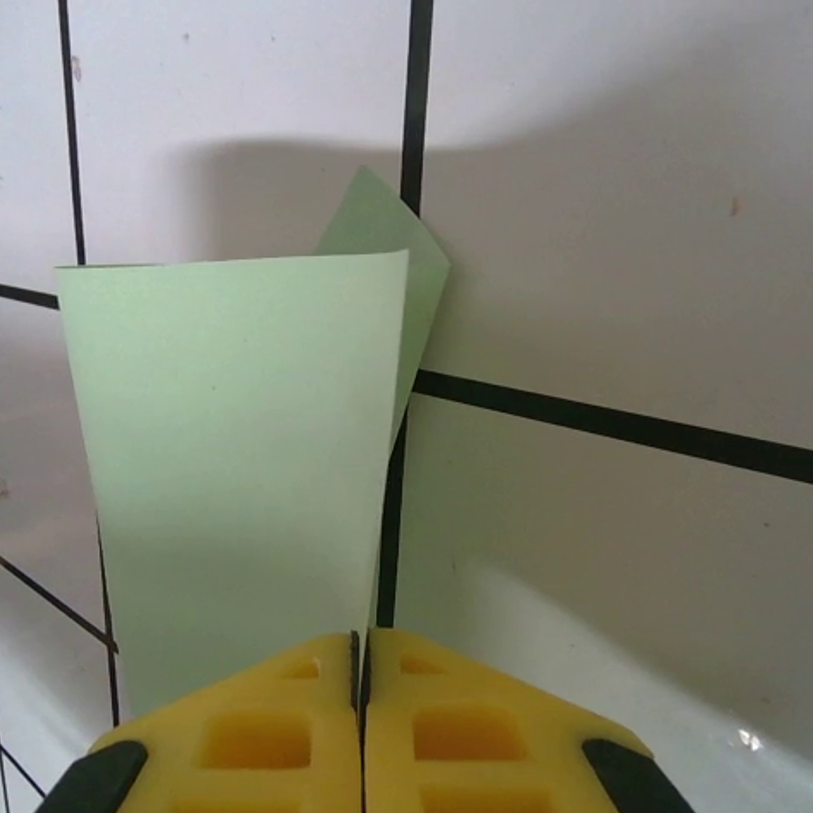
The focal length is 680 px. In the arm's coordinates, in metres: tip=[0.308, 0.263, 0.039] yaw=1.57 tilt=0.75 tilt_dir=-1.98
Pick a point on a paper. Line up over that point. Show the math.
Paper: at (246, 466)
Where the gripper would land: (468, 598)
Gap right in the picture ~ -0.037 m
Gap up in the picture ~ 0.020 m
Picture right, in the arm's axes = (cos(yaw), sin(yaw)) = (cos(1.57), sin(1.57)) = (0.001, 1.000)
Picture up, in the arm's axes = (-sin(yaw), cos(yaw)) = (-1.000, 0.001)
Move = gap right * picture right + gap up * picture up = -0.037 * (0.001, 1.000) + 0.020 * (-1.000, 0.001) = (-0.020, -0.037) m
New position = tip + move = (0.308, 0.263) + (-0.020, -0.037) = (0.288, 0.226) m
Length of the move = sqrt((-0.020)**2 + (-0.037)**2) = 0.042 m
Lined up already (within 0.02 m)? 0.042 >= 0.02, so no
